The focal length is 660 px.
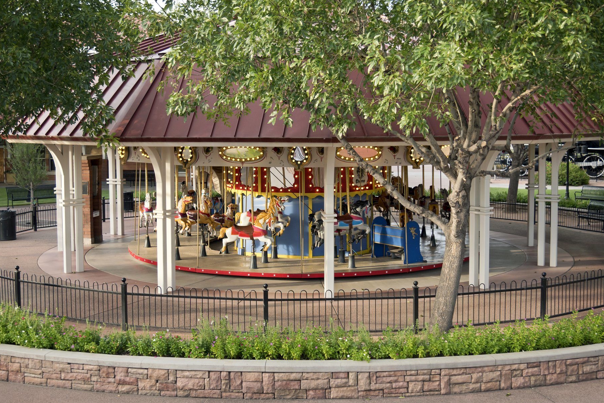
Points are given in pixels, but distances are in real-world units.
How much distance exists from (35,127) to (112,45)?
3901 millimetres

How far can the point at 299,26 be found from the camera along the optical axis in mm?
9729

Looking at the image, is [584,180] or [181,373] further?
[584,180]

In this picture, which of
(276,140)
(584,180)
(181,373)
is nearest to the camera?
(181,373)

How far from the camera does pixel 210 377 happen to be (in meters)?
9.12

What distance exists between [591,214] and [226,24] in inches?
787

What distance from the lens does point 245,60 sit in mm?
10783

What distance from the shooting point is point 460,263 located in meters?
11.0

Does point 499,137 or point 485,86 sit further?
point 499,137

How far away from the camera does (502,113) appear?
10.1m

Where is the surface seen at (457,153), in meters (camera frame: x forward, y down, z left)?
(10.99, -0.80, -2.59)

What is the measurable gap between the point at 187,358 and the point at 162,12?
6.62 m

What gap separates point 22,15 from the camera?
12339mm

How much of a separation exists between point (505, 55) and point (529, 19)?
28.7 inches

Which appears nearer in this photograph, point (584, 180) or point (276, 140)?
point (276, 140)

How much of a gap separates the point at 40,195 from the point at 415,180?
2637 cm

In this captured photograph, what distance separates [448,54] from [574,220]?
20432 millimetres

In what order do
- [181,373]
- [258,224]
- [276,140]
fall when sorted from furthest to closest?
[258,224], [276,140], [181,373]

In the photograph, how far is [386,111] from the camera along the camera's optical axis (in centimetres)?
971

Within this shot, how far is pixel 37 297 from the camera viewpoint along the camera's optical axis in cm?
1448

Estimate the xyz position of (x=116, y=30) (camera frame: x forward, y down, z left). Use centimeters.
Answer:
(1379, -360, 391)

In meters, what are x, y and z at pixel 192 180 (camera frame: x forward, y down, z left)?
(32.24, -1.03, 5.39)

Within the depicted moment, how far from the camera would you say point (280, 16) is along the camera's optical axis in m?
9.96
